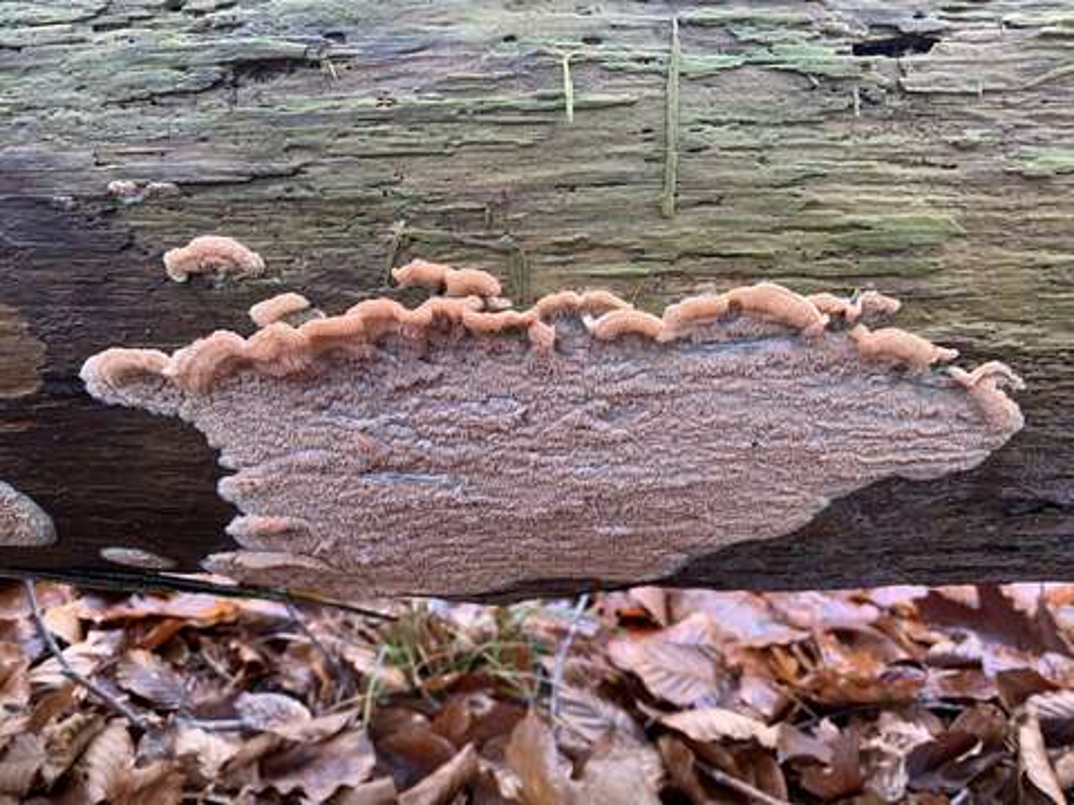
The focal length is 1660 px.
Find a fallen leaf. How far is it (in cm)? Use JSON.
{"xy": [676, 663], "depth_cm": 89.8}
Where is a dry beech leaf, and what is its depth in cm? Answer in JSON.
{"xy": [721, 725], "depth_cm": 83.5}
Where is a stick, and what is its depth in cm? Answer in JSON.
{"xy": [68, 667], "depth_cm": 81.6}
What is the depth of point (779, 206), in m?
0.56
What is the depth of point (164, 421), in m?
0.56
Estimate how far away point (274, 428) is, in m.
0.56
